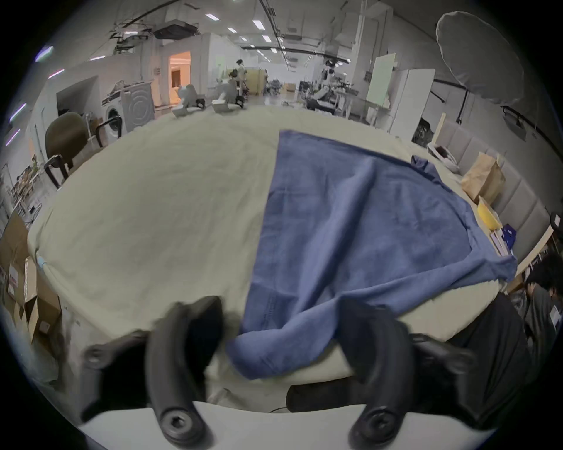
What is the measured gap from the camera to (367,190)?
240 mm

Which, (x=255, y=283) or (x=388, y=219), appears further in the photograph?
(x=388, y=219)

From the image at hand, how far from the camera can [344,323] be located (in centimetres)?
9.2

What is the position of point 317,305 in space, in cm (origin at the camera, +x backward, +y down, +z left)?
(-11.7, 6.1, -2.8)

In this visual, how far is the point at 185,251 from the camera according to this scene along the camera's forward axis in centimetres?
13.8

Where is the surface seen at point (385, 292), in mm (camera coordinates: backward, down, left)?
(-129, 63, -98)

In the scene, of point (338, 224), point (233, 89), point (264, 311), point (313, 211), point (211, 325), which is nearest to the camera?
point (211, 325)

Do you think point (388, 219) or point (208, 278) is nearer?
point (208, 278)

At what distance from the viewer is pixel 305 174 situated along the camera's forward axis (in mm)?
245

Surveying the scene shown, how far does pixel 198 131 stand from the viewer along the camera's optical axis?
0.381 meters

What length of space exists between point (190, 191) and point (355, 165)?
1.030 feet

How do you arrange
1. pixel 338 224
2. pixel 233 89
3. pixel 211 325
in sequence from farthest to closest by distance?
pixel 233 89 → pixel 338 224 → pixel 211 325

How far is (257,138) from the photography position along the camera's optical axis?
35.6 centimetres

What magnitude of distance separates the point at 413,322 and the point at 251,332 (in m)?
0.151

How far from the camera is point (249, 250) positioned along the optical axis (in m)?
0.149

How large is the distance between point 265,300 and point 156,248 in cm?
11.8

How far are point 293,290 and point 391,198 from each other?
9.48 inches

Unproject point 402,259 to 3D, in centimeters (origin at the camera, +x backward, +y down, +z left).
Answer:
(-15.8, 3.9, -14.1)

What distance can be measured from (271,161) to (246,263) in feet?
0.653

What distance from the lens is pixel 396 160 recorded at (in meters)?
0.383

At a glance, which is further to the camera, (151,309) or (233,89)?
(233,89)

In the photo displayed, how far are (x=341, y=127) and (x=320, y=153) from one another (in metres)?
0.417

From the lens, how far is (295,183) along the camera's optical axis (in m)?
0.224
